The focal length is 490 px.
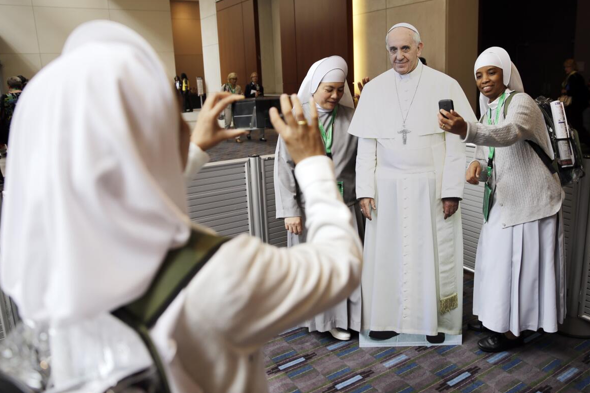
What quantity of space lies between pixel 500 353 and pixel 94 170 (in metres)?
3.09

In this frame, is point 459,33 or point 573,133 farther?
point 459,33

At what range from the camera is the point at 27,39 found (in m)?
14.9

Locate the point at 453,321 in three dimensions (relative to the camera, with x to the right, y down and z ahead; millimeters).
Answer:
(1038, 816, 3234)

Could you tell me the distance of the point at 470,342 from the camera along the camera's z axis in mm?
3265

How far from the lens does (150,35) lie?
17.0m

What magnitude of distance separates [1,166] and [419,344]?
9.36 meters

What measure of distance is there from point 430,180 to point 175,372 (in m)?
2.54

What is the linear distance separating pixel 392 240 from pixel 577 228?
3.90 feet

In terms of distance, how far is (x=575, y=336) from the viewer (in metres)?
3.28

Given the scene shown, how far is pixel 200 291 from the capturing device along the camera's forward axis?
2.44 ft

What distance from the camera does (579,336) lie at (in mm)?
3273

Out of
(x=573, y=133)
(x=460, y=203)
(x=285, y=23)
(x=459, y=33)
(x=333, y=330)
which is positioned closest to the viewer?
(x=573, y=133)

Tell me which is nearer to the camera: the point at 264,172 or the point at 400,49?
the point at 400,49

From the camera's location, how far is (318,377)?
294 cm

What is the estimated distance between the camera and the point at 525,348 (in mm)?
3165

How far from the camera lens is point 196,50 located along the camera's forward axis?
24.2 m

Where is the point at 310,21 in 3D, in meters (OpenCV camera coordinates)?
(0.38, -4.37, 12.33)

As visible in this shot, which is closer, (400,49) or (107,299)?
(107,299)

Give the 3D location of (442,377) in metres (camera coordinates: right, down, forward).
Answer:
(0.86, 1.06, 2.88)

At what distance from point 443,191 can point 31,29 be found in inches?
619

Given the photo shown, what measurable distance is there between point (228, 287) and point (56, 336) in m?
0.30

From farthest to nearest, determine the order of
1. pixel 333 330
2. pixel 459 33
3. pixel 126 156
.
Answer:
1. pixel 459 33
2. pixel 333 330
3. pixel 126 156
